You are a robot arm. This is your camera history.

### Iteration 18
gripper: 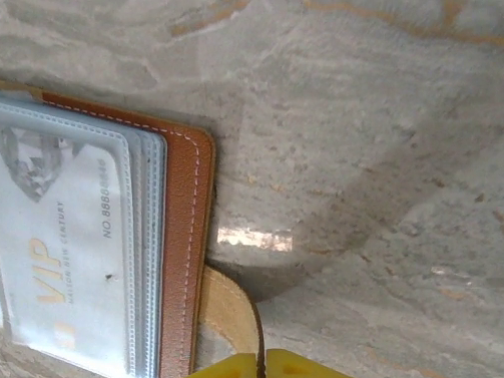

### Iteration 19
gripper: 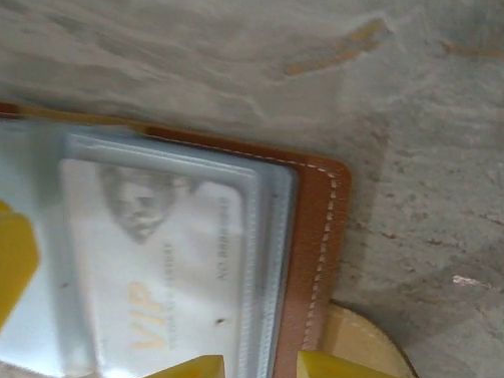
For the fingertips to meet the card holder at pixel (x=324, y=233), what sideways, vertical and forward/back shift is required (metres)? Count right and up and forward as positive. (+0.017, +0.026, +0.023)
